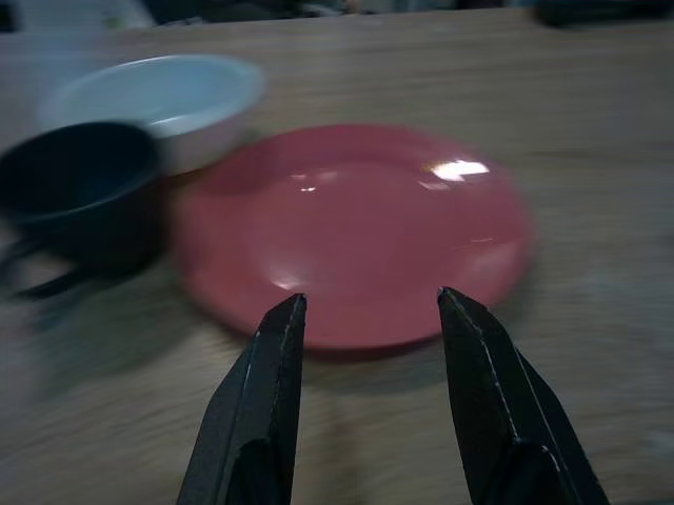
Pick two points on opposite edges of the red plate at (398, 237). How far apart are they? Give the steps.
Actual size: about 20.1 cm
Opposite edges: (177, 237), (529, 237)
Size in the image = 529 - 177 = 352 px
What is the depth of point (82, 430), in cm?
17.7
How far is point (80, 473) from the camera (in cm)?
16.4
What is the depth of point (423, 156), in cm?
31.7
